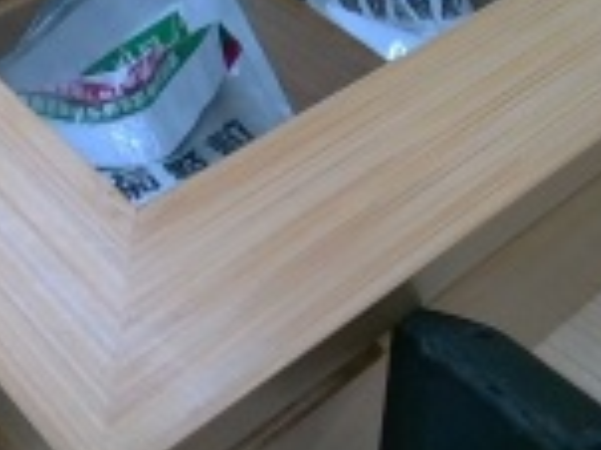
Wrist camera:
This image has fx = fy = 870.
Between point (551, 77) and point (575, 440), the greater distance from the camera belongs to point (551, 77).
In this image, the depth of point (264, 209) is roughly 86 mm.
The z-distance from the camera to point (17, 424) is 71 mm.
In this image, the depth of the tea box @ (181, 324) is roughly 76 mm.
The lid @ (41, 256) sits 78 mm from the camera.
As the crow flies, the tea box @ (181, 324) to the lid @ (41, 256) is 15 mm.
